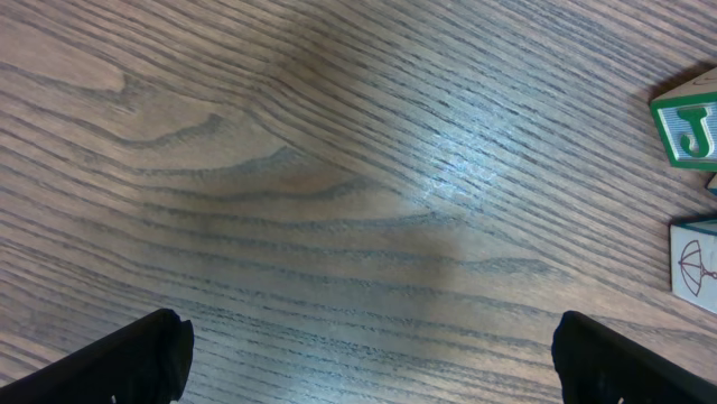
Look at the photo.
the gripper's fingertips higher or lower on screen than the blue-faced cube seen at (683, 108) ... lower
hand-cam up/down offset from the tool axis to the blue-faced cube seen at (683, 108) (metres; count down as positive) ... -0.046
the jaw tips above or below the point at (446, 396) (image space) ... above
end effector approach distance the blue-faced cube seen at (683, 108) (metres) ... 0.058
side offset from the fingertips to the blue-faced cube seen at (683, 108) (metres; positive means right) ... 0.115
